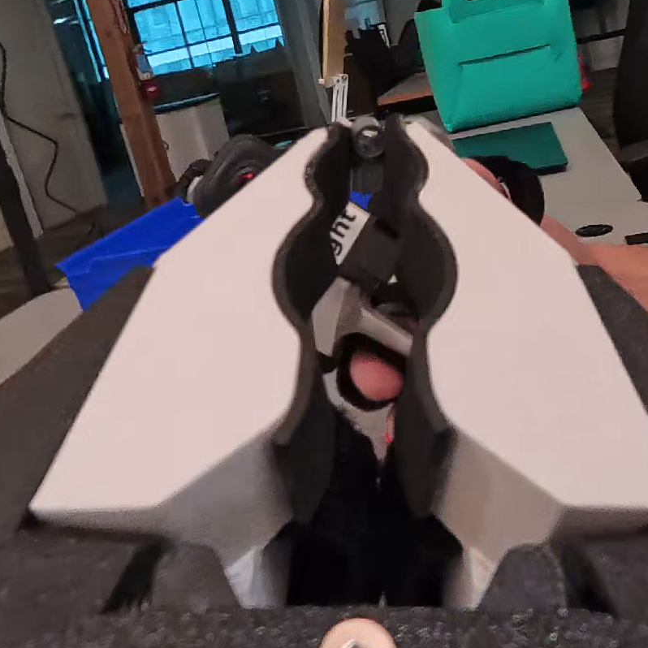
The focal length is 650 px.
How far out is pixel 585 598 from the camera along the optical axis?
6.4cm

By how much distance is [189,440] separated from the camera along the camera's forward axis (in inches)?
2.97

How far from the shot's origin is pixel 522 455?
72 millimetres

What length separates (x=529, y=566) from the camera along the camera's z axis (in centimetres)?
6.3

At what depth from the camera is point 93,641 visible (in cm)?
5.7

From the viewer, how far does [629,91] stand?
4.171ft

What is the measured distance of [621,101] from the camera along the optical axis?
129.8cm
